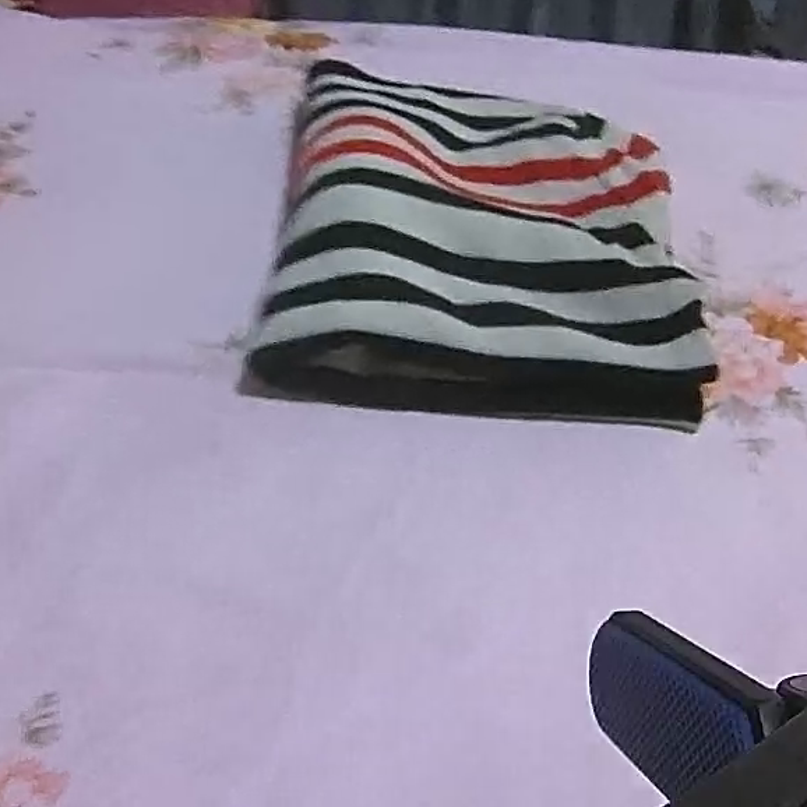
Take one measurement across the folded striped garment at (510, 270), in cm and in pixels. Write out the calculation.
True size ≈ 22.2 cm
Endpoints: (280, 223), (705, 311)
Apparent size = √((705 - 280)² + (311 - 223)²) = 434 px
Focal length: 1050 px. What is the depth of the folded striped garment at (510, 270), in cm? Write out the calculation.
Distance = focal length · true size / apparent size = 1050 · 22.2 / 434 = 53.7 cm
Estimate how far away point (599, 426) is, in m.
0.50
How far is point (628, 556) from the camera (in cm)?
44.0
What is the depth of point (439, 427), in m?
0.51
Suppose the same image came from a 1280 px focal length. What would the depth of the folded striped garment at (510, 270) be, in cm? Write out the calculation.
Distance = focal length · true size / apparent size = 1280 · 22.2 / 434 = 65.5 cm
